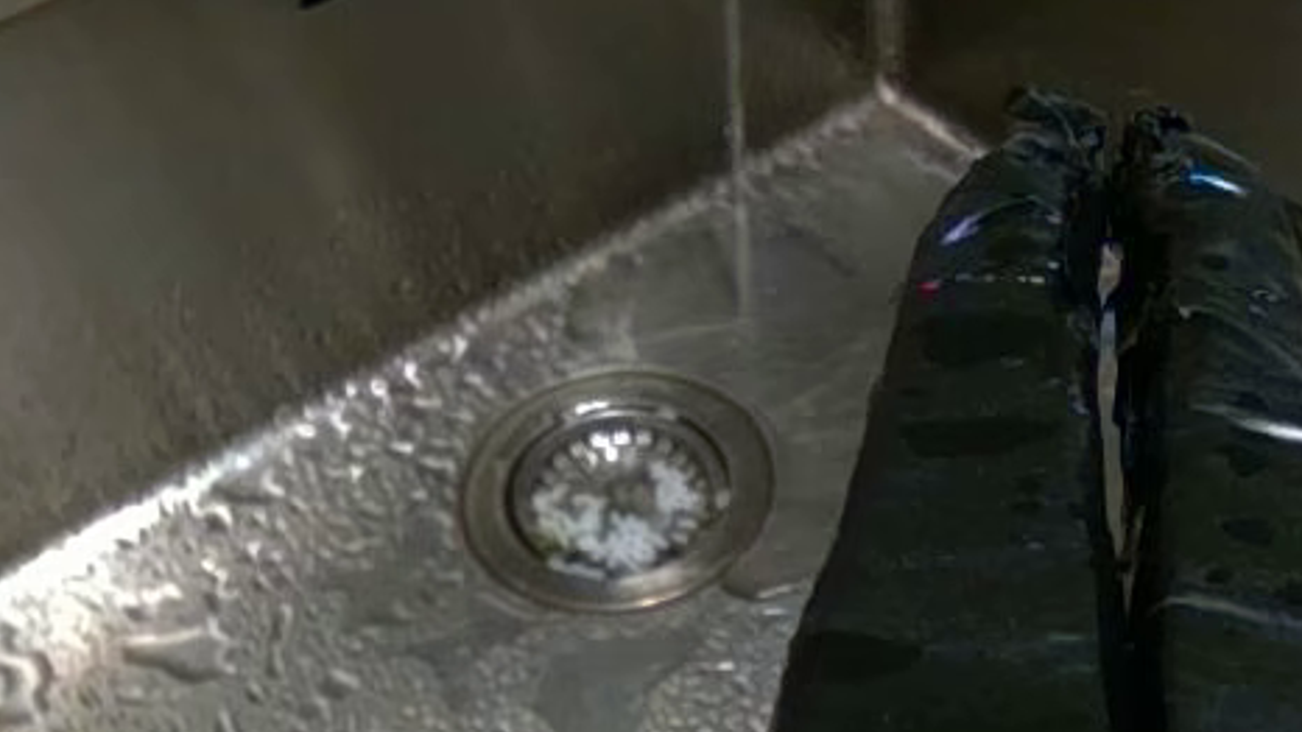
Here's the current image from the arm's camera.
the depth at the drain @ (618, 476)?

I'd estimate 68.6 centimeters.

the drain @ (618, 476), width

Looks like 11.3 centimeters.

